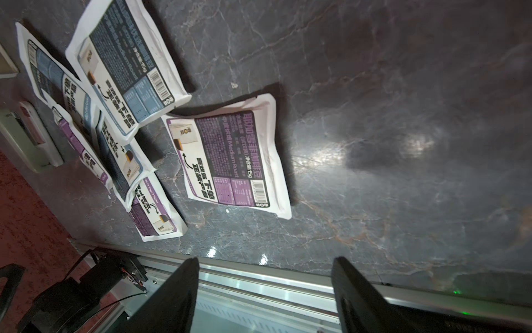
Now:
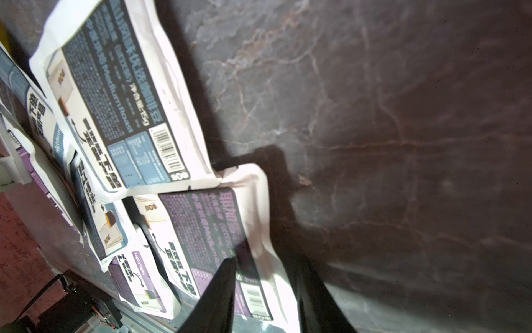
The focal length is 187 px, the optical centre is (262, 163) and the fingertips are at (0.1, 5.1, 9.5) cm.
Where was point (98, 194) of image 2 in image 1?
[119, 140]
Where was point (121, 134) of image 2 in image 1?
[131, 82]
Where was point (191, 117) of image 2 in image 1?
[169, 60]
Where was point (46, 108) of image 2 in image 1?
[77, 86]
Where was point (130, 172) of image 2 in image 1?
[139, 109]
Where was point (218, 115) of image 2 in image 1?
[184, 58]
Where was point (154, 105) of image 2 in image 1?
[148, 57]
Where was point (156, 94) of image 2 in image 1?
[148, 50]
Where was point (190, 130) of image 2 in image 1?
[170, 69]
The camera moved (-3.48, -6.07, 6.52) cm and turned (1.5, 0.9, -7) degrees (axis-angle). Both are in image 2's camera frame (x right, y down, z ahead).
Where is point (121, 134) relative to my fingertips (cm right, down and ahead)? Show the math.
In image 1: (131, 82)
Lens distortion: small, but non-square pixels can throw off triangulation
Depth by eye ≈ 10.1 cm
Right of the camera = (x − centre x) × depth / focal length = (121 − 262) × 10.1 / 187 = -7.6 cm
Down from the camera = (y − centre y) × depth / focal length = (134 − 163) × 10.1 / 187 = -1.6 cm
Offset = (right, down, depth) − fingertips = (-7.6, -1.6, 10.1) − (0.1, 5.1, 9.5) = (-7.7, -6.7, 0.6) cm
Between the fingers? no
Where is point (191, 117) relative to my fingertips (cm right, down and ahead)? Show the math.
In image 1: (169, 60)
Lens distortion: small, but non-square pixels can throw off triangulation
Depth by eye ≈ 8.1 cm
Right of the camera ≈ -3.1 cm
Down from the camera ≈ -1.8 cm
Offset = (right, down, depth) − fingertips = (-3.1, -1.8, 8.1) − (0.1, 5.1, 9.5) = (-3.2, -6.9, -1.4) cm
Between the fingers? no
